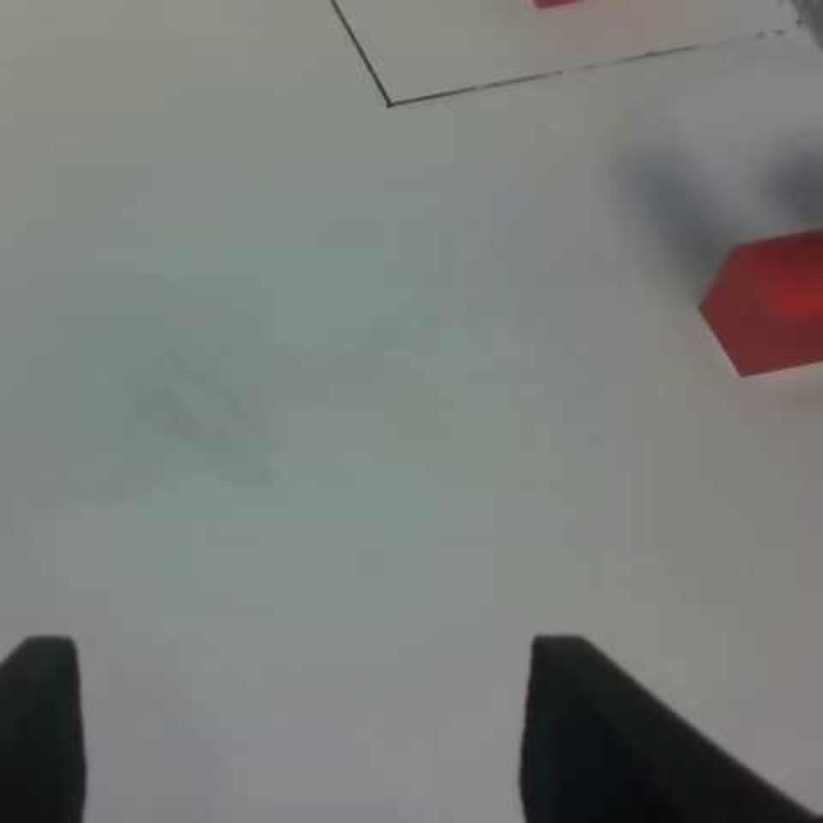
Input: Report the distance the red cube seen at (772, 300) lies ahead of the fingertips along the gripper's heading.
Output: about 29.3 cm
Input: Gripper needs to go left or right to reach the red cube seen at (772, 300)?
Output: right
